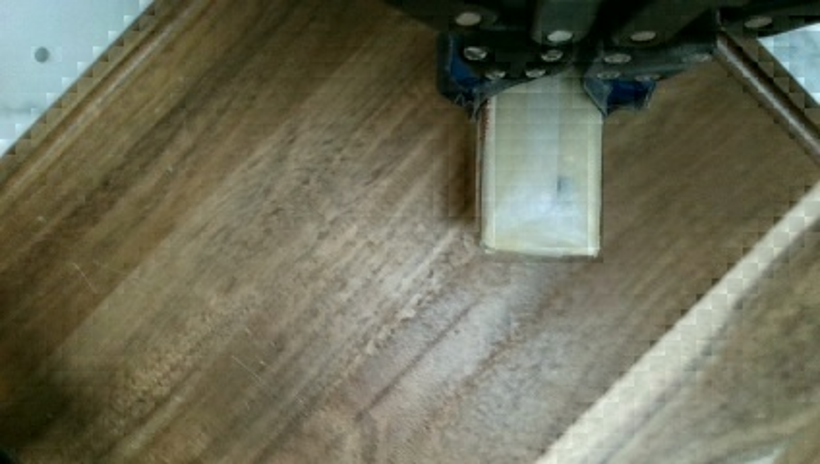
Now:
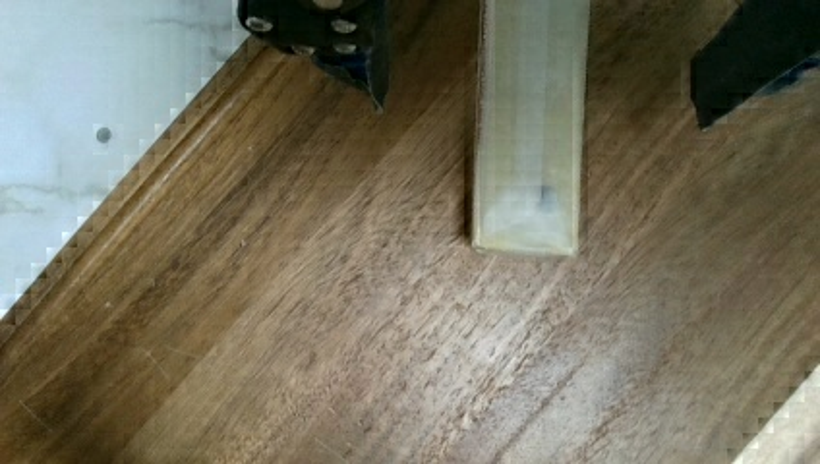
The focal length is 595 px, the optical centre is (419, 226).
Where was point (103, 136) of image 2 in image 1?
[41, 56]
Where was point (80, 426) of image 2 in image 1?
[10, 329]
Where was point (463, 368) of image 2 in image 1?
[370, 300]
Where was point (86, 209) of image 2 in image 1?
[22, 127]
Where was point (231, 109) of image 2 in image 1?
[166, 37]
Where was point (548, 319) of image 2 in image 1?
[450, 261]
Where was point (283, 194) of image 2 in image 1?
[210, 125]
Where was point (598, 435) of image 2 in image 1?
[485, 366]
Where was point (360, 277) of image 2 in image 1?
[281, 210]
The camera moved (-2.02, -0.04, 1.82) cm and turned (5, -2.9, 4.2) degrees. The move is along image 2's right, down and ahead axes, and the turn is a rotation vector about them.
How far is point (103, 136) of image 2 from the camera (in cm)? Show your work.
Match in image 1: (41, 56)
Lens distortion: small
Corrected for the turn = (41, 56) rotated by (-5, 2.9, -4.2) degrees = (79, 141)
Disparity in x = 79 - 103 = -24 px
Pixels from centre = 79 - 419 = -340 px
Depth = (focal length · move right - pixels from centre · move ahead) / disparity = (595 · (-2.02) - (-340) · 1.82) / (-24) = (-1201.9 - (-618.8)) / (-24) = -583.1 / (-24) = 24.3 cm
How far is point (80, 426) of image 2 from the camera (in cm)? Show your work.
Match in image 1: (10, 329)
Lens distortion: small
Corrected for the turn = (10, 329) rotated by (-5, 2.9, -4.2) degrees = (55, 408)
Disparity in x = 55 - 80 = -25 px
Pixels from centre = 55 - 419 = -364 px
Depth = (focal length · move right - pixels from centre · move ahead) / disparity = (595 · (-2.02) - (-364) · 1.82) / (-25) = (-1201.9 - (-662.48)) / (-25) = -539.42 / (-25) = 21.6 cm
